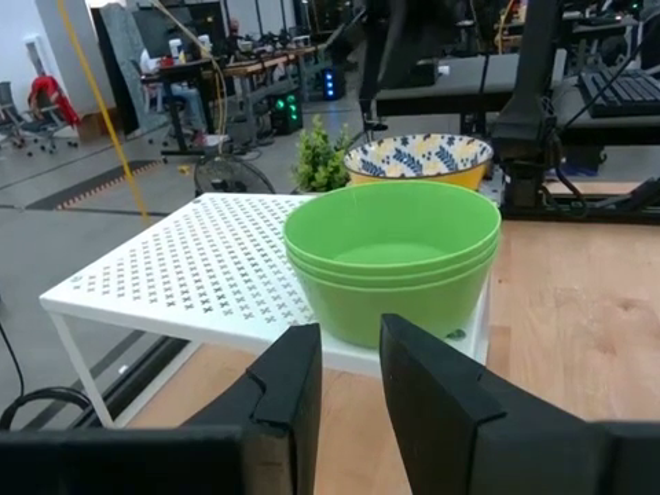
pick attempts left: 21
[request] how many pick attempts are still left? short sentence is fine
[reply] There are 21 pick attempts left.
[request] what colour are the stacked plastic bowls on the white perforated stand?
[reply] bright green
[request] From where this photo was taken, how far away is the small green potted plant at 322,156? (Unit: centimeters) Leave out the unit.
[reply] 73.5
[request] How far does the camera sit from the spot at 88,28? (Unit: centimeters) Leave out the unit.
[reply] 477.4
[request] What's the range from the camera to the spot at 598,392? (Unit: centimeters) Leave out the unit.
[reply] 40.6
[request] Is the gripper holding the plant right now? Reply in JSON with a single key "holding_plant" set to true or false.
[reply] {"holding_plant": false}
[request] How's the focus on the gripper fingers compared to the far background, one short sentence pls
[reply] The gripper fingers look fairly clear, while the far background is softer.
